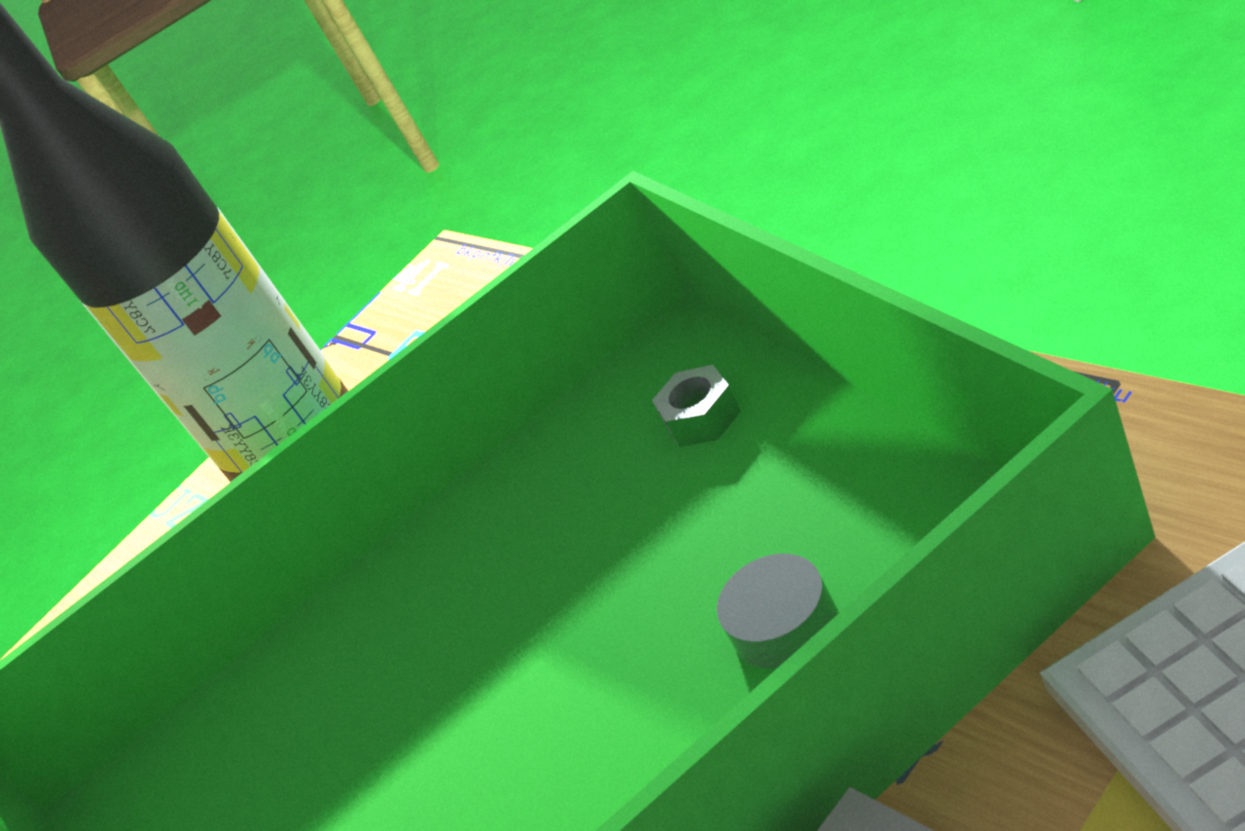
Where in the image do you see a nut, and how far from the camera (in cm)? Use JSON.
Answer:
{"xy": [696, 406], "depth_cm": 66.9}

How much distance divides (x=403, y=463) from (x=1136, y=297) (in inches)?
45.03

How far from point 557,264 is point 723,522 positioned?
0.161 m

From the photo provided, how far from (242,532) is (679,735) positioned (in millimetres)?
236

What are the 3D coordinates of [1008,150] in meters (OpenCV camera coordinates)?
(0.491, -0.337, 1.925)

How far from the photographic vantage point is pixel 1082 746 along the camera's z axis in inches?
19.43

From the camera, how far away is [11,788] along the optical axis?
2.169 ft

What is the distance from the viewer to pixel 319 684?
0.666 metres

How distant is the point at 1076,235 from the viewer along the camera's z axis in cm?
175.1

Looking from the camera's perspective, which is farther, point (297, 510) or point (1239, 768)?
point (297, 510)

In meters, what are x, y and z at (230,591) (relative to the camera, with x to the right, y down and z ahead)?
(-0.179, 0.080, 0.690)

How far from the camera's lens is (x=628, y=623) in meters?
0.615

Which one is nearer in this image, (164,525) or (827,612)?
(827,612)

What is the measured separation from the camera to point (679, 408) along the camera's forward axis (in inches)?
27.19

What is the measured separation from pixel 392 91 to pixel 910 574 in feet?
6.967

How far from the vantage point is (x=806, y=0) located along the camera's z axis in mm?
2444

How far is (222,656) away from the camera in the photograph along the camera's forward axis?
0.701 meters

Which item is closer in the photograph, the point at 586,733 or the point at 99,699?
the point at 586,733
